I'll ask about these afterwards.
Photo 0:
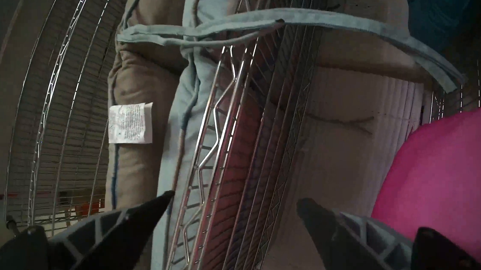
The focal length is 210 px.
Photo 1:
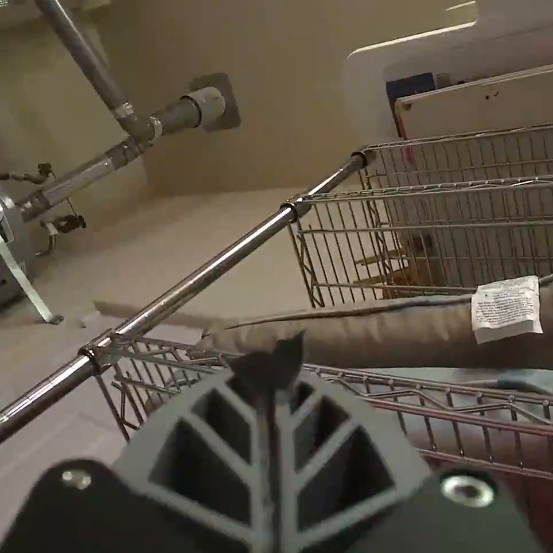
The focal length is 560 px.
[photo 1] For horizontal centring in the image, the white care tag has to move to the left.
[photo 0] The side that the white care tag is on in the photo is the left.
